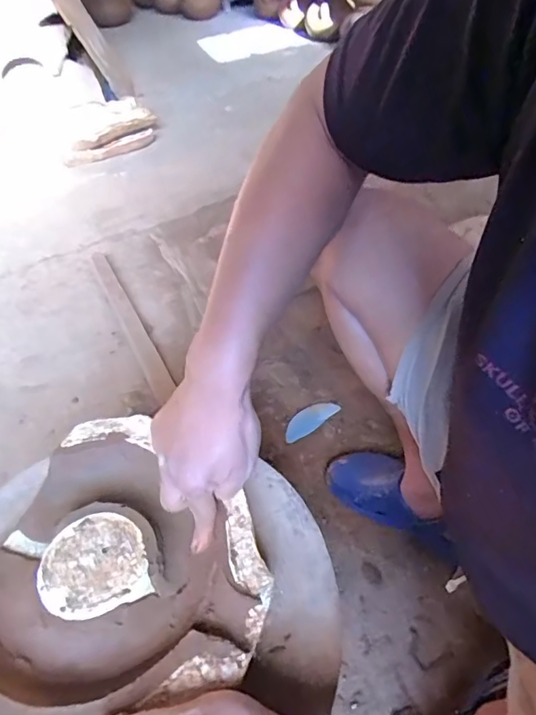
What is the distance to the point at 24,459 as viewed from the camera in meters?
0.91

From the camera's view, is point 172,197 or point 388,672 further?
point 172,197

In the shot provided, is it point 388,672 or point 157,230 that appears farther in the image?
point 157,230

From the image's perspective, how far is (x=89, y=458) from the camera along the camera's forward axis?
1.632 feet

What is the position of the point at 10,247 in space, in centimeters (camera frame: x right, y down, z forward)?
(-77.3, -33.1, 139.5)

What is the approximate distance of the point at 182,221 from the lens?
1.42 metres

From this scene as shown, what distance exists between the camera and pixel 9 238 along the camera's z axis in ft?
4.54

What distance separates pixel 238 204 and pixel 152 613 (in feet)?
1.18

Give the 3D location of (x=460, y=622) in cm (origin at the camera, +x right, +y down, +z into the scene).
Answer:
(27.0, 37.3, 67.7)

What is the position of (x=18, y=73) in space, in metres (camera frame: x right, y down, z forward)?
(-0.927, -1.049, 1.726)

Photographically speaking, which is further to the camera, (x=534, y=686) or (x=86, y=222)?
(x=86, y=222)

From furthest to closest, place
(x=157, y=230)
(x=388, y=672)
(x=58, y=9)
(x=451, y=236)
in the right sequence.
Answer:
(x=58, y=9) > (x=157, y=230) > (x=388, y=672) > (x=451, y=236)

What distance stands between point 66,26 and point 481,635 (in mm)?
2155

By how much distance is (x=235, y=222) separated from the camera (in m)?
0.40

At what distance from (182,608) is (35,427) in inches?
26.77

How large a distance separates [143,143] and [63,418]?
122.7 cm

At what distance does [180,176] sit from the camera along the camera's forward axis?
1663 mm

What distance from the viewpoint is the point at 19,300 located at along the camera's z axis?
1240 millimetres

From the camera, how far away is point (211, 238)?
4.384 feet

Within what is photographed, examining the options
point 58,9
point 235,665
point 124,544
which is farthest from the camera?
point 58,9

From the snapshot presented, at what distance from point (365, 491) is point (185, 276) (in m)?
0.78

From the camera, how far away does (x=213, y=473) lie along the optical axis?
15.74 inches

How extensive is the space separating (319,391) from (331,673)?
59.0 cm
